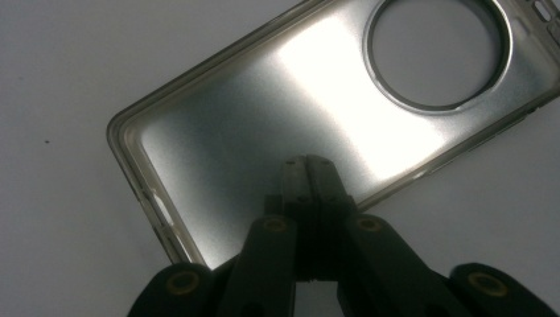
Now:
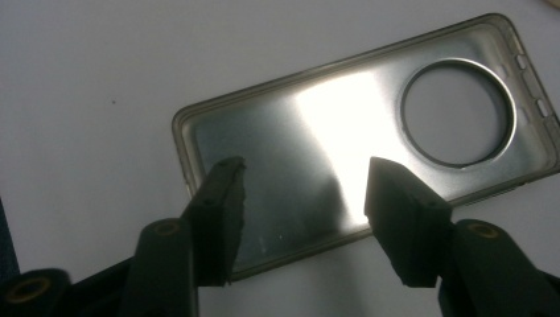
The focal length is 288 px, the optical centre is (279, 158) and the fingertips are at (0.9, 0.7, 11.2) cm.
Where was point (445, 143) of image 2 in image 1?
[432, 83]
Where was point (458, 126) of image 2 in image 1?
[442, 58]
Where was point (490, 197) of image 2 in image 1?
[496, 135]
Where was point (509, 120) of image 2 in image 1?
[503, 37]
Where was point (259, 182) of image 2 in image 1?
[225, 182]
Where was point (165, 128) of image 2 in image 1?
[104, 147]
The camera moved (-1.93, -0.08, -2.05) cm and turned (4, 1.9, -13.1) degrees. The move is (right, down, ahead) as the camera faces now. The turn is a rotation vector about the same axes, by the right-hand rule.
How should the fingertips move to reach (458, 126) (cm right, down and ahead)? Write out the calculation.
Match in image 1: (442, 58)
Lens distortion: small
With the camera's turn undone = (442, 58) rotated by (-4, -1.9, 13.1) degrees = (442, 118)
Disparity in x = 442 − 458 = -16 px
Pixels from centre = 442 − 279 = 163 px
Depth = (focal length × move right − pixels from centre × move ahead) / disparity = (288 × (-1.93) − 163 × (-2.05)) / (-16) = (-555.84 − (-334.15)) / (-16) = -221.69 / (-16) = 13.9 cm
Right of the camera ≈ 8.8 cm
Down from the camera ≈ -1.6 cm
Offset = (right, down, depth) − fingertips = (8.8, -1.6, 13.9) − (0.9, 0.7, 11.2) = (7.9, -2.3, 2.7) cm
If I closed now, would that point be between the fingertips? no
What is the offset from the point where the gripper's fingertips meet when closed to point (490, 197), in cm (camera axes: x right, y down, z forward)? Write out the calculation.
Match in image 1: (496, 135)
Lens distortion: small
With the camera's turn undone = (496, 135) rotated by (-4, -1.9, 13.1) degrees = (479, 203)
Disparity in x = 479 − 490 = -11 px
Pixels from centre = 479 − 279 = 200 px
Depth = (focal length × move right − pixels from centre × move ahead) / disparity = (288 × (-1.93) − 200 × (-2.05)) / (-11) = (-555.84 − (-410)) / (-11) = -145.84 / (-11) = 13.3 cm
Right of the camera ≈ 9.9 cm
Down from the camera ≈ 1.8 cm
Offset = (right, down, depth) − fingertips = (9.9, 1.8, 13.3) − (0.9, 0.7, 11.2) = (9.0, 1.1, 2.1) cm
If I closed now, would that point be between the fingertips? no
